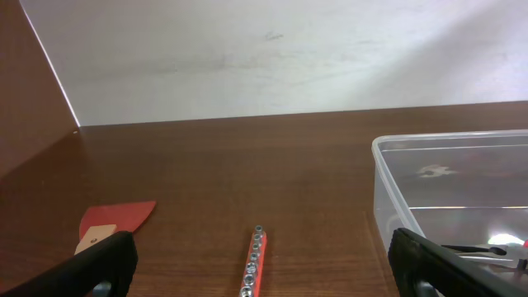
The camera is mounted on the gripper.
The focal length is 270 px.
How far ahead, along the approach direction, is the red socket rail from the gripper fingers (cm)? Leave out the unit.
10.6
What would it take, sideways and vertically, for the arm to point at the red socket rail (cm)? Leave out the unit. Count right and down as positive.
-1.0, 14.4
